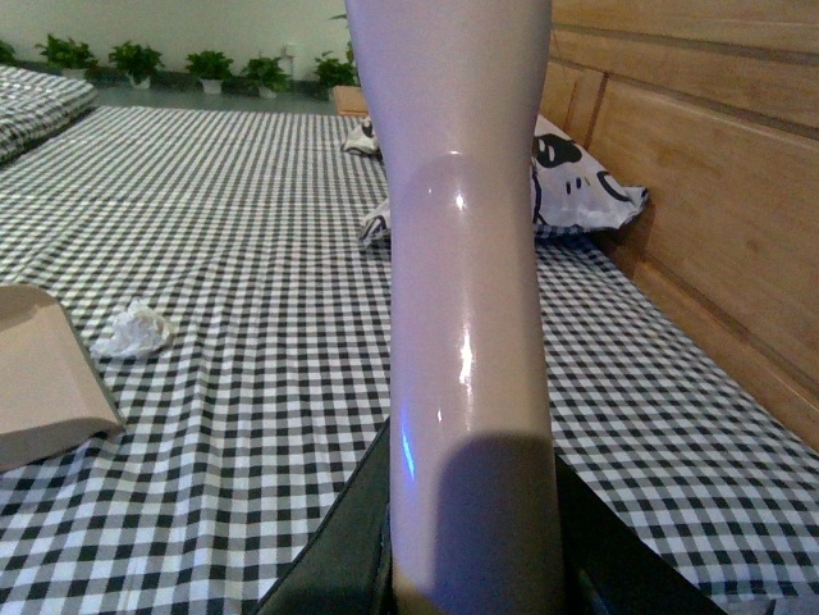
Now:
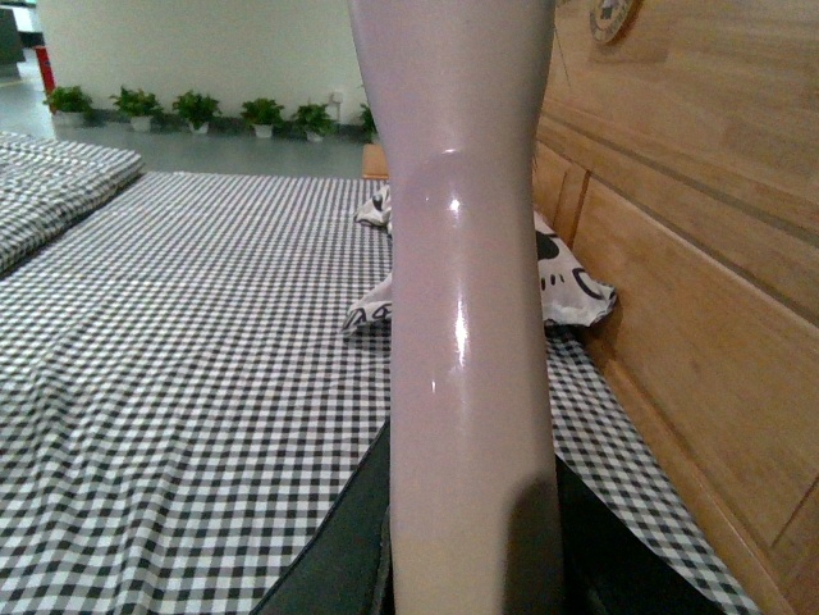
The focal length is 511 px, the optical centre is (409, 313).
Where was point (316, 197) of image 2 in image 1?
[296, 130]
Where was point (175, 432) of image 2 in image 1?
[198, 339]
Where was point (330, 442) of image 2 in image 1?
[373, 343]
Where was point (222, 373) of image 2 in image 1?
[234, 284]
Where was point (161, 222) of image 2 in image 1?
[129, 149]
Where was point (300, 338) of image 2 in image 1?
[312, 251]
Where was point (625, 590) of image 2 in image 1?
on the gripper
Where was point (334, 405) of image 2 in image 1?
[367, 311]
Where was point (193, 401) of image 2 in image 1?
[210, 310]
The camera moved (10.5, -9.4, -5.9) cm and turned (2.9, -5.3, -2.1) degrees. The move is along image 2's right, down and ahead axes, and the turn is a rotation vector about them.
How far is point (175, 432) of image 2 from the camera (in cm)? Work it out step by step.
Same point in image 1: (198, 339)
Lens distortion: small
Corrected for the turn = (198, 339) rotated by (-2.9, 5.3, 2.1) degrees = (250, 357)
Disparity in x = 250 − 175 = 75 px
Pixels from centre = 250 − 409 = -159 px
Depth = (focal length × move right − pixels from centre × move ahead) / disparity = (511 × 10.5 − (-159) × (-5.9)) / 75 = (5365.5 − 938.1) / 75 = 4427.4 / 75 = 59.0 cm
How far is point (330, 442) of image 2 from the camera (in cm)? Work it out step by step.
Same point in image 1: (373, 343)
Lens distortion: small
Corrected for the turn = (373, 343) rotated by (-2.9, 5.3, 2.1) degrees = (419, 368)
Disparity in x = 419 − 330 = 89 px
Pixels from centre = 419 − 409 = 10 px
Depth = (focal length × move right − pixels from centre × move ahead) / disparity = (511 × 10.5 − 10 × (-5.9)) / 89 = (5365.5 − (-59)) / 89 = 5424.5 / 89 = 60.9 cm
